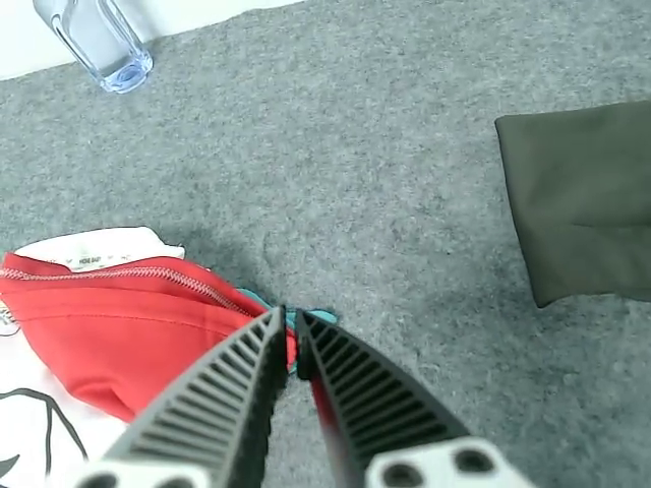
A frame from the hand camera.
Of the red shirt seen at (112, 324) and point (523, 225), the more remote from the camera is point (523, 225).
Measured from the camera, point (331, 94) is 42.4 centimeters away.
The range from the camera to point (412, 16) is 44.5 centimeters.
